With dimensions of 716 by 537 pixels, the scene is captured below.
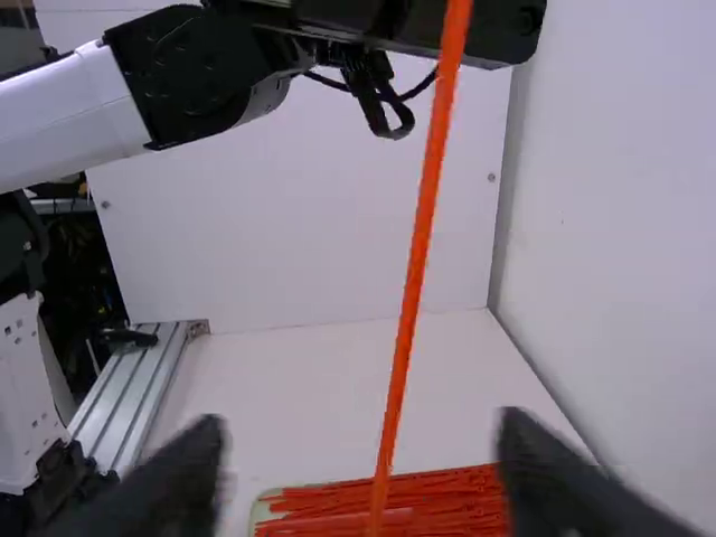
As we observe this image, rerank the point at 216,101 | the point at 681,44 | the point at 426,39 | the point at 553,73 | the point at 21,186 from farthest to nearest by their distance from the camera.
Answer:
the point at 553,73
the point at 681,44
the point at 21,186
the point at 216,101
the point at 426,39

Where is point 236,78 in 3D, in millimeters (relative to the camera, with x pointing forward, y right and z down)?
(198, -56, -88)

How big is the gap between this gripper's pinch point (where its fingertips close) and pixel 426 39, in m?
0.101

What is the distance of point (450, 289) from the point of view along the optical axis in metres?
0.968

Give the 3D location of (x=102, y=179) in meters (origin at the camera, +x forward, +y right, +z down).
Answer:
(0.766, -0.452, -0.166)

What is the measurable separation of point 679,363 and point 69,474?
61.0 cm

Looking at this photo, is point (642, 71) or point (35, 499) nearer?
point (35, 499)

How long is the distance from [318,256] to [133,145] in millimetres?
664

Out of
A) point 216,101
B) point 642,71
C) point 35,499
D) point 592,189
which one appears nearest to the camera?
point 35,499

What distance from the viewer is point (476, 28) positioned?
0.121 m

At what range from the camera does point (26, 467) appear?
393 millimetres

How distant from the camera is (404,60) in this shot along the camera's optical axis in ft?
2.427

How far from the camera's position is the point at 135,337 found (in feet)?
2.739

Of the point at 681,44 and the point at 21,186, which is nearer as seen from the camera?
the point at 21,186

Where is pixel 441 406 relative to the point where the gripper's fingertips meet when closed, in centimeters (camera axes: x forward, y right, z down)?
(64.1, 13.7, 18.8)

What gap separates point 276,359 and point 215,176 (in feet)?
1.187

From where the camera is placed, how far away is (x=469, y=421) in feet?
2.312

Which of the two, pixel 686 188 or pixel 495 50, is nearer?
pixel 495 50

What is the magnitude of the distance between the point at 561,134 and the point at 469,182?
0.201 m

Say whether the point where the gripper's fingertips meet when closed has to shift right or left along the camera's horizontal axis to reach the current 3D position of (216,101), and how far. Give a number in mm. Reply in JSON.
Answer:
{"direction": "left", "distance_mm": 67}

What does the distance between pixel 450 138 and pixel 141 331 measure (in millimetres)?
696

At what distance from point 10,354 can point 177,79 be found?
28.9cm

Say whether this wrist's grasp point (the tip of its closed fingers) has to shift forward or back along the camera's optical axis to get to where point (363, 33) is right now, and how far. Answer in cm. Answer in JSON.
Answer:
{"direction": "forward", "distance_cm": 1.7}

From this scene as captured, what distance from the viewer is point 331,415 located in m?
0.721

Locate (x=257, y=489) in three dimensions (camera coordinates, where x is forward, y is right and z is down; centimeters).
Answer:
(60.2, -14.0, 29.8)

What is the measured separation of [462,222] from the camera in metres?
0.904

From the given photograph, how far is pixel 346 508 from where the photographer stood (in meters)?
0.570
